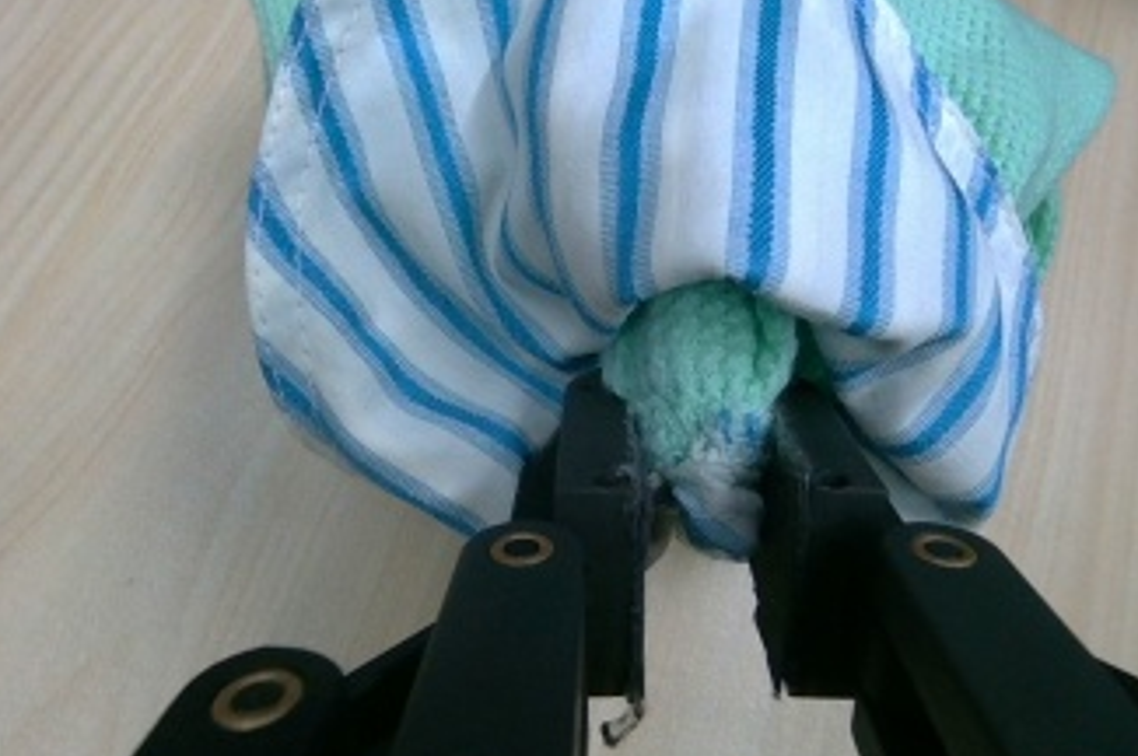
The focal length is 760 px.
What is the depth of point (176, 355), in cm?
16.5
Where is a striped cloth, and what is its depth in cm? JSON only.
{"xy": [614, 173], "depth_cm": 7.7}
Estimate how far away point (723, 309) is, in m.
0.09
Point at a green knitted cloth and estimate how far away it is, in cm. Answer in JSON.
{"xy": [702, 358], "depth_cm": 8.6}
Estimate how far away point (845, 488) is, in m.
0.08
